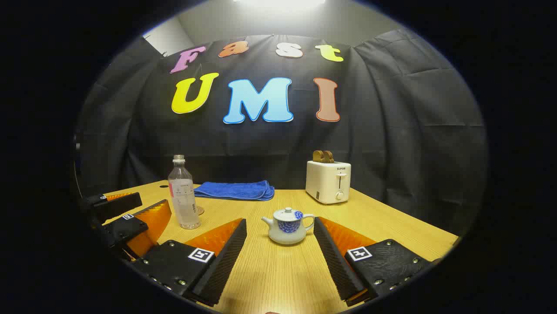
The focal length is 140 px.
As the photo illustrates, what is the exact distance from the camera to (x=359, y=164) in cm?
73.7

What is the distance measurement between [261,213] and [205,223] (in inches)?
7.13

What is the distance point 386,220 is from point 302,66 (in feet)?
3.570

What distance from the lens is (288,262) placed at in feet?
0.589

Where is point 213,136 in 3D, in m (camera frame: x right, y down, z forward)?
(-0.384, -0.157, 0.725)

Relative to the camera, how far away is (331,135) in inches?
30.00

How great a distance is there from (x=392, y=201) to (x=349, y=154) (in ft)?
1.512

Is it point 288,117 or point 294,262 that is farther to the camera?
point 288,117

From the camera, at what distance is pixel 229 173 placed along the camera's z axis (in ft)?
2.461

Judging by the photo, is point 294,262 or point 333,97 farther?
point 333,97

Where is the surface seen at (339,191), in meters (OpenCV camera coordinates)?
(0.223, 0.133, 0.476)

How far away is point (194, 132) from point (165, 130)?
0.914 feet

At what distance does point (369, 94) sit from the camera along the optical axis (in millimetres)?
720

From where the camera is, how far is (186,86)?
2.322 ft

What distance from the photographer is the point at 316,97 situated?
76.7 centimetres

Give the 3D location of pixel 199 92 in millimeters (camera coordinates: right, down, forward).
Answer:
(-544, -516, 716)

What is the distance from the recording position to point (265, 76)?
2.612 feet

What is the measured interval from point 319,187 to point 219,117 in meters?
0.693

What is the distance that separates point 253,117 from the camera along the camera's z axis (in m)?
0.797

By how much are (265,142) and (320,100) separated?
454 millimetres
